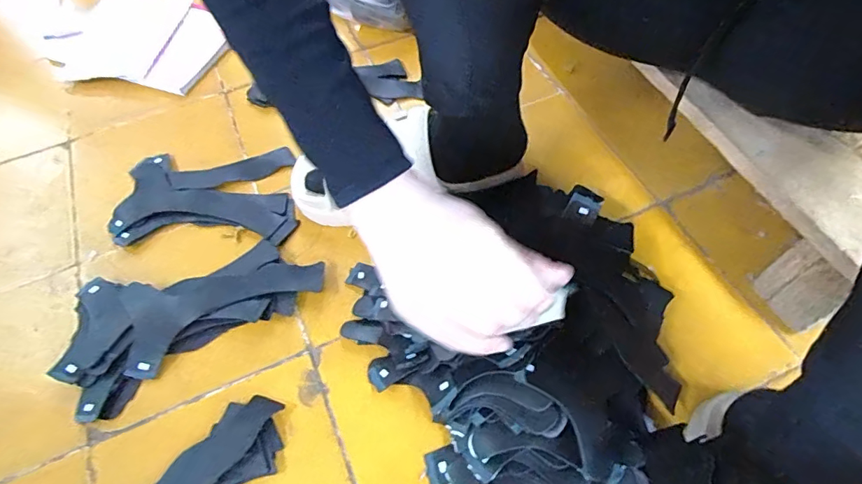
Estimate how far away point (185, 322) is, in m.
0.461
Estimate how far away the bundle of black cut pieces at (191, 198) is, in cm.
56.2
